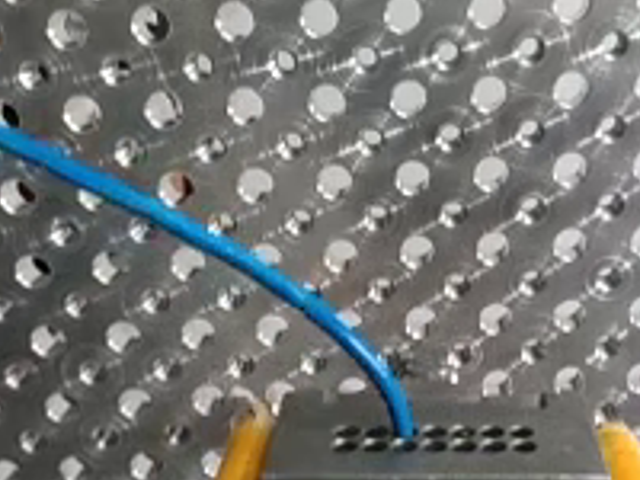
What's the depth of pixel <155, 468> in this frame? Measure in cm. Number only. 27.9
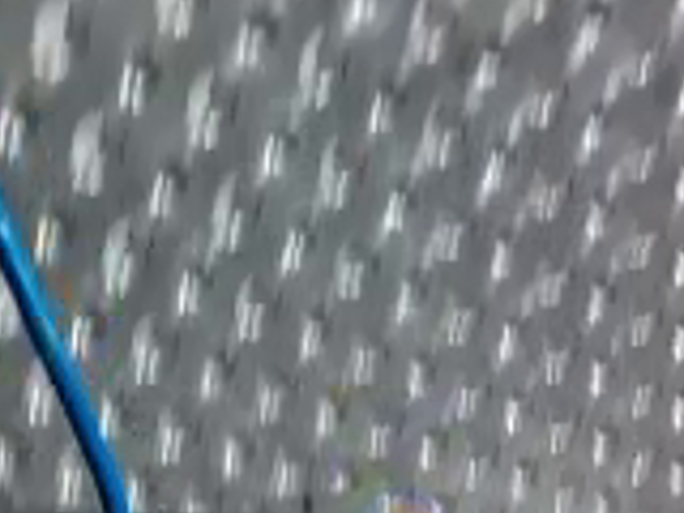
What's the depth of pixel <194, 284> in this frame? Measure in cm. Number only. 21.7
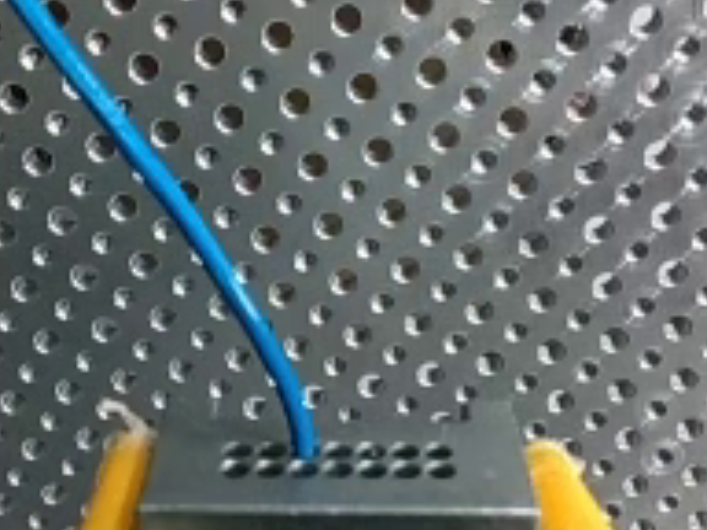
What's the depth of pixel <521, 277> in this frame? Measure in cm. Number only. 35.0
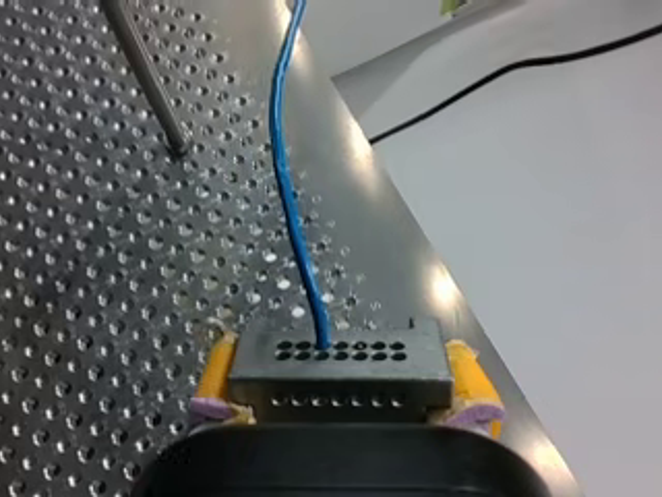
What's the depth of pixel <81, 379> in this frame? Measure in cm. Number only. 36.0
